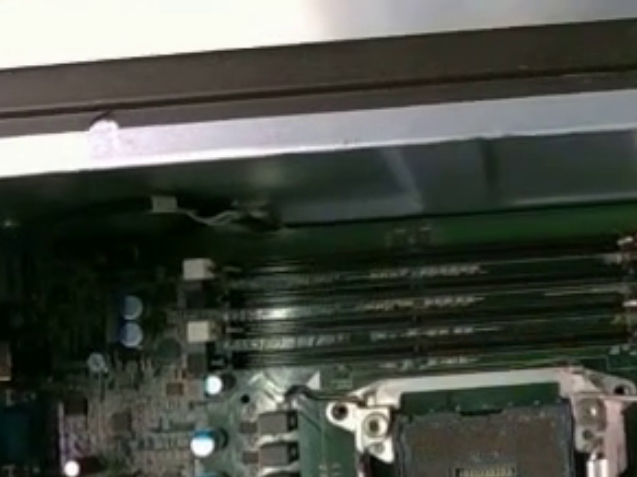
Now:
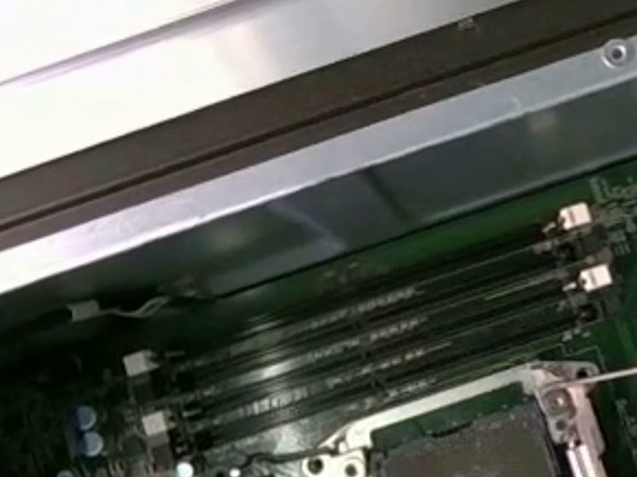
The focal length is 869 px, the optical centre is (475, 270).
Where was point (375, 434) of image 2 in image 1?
[405, 397]
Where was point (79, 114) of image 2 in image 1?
[194, 15]
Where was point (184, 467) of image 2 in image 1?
[214, 380]
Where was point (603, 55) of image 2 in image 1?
out of view
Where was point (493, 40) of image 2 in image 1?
out of view
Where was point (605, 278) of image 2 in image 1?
out of view
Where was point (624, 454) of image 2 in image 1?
out of view
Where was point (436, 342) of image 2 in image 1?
[487, 324]
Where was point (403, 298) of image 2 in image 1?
[466, 273]
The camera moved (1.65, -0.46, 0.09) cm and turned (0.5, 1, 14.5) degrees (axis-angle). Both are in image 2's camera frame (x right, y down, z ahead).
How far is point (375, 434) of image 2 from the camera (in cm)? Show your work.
Match in image 1: (405, 397)
Lens distortion: small
Corrected for the turn = (405, 397) rotated by (-0.5, -1, -14.5) degrees = (425, 420)
Disparity in x = 425 − 375 = 50 px
Pixels from centre = 425 − 475 = -50 px
Depth = (focal length × move right − pixels from centre × move ahead) ÷ disparity = (869 × 1.65 − (-50) × 0.09) ÷ 50 = (1433.85 − (-4.5)) ÷ 50 = 1438.35 ÷ 50 = 28.8 cm
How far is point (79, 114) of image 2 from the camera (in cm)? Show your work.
Match in image 1: (194, 15)
Lens distortion: small
Corrected for the turn = (194, 15) rotated by (-0.5, -1, -14.5) degrees = (124, 102)
Disparity in x = 124 − 79 = 45 px
Pixels from centre = 124 − 475 = -351 px
Depth = (focal length × move right − pixels from centre × move ahead) ÷ disparity = (869 × 1.65 − (-351) × 0.09) ÷ 45 = (1433.85 − (-31.59)) ÷ 45 = 1465.44 ÷ 45 = 32.6 cm
